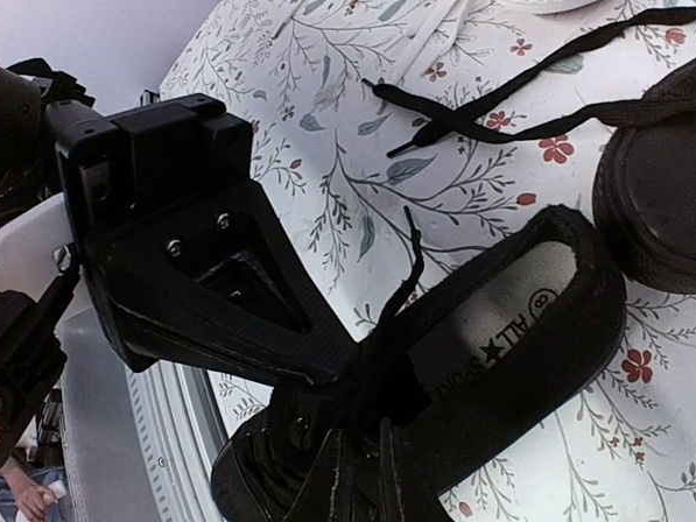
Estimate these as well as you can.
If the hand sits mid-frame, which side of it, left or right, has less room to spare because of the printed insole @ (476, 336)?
Right.
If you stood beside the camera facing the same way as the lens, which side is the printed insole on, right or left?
Right.
